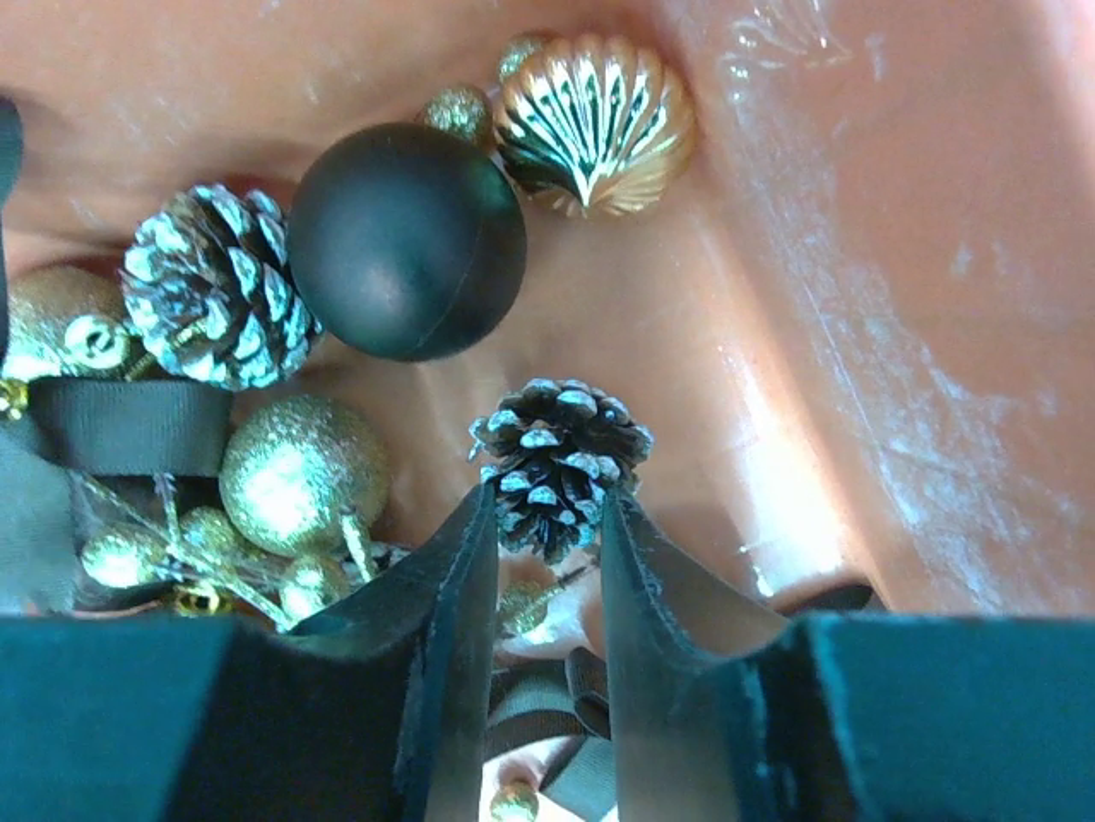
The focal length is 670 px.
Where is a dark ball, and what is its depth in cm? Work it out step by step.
Position in the image: (404, 218)
Opposite edges: (288, 242), (526, 242)
Apparent span = 526 - 288 = 238 px
Actual span: about 4.6 cm
Distance from the camera = focal length * actual span / apparent span = 670 * 4.6 / 238 = 12.9 cm
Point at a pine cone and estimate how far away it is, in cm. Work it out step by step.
Position in the image: (218, 312)
Opposite edges: (181, 191), (247, 388)
Apparent span = sqrt((247 - 181)^2 + (388 - 191)^2) = 208 px
Actual span: about 4.2 cm
Distance from the camera = focal length * actual span / apparent span = 670 * 4.2 / 208 = 13.5 cm
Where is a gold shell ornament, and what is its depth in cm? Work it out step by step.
Position in the image: (594, 119)
Opposite edges: (495, 125), (695, 125)
Apparent span = 695 - 495 = 200 px
Actual span: about 3.9 cm
Distance from the camera = focal length * actual span / apparent span = 670 * 3.9 / 200 = 13.1 cm
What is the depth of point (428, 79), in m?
0.15
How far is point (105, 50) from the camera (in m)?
0.10
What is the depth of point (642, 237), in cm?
16.0
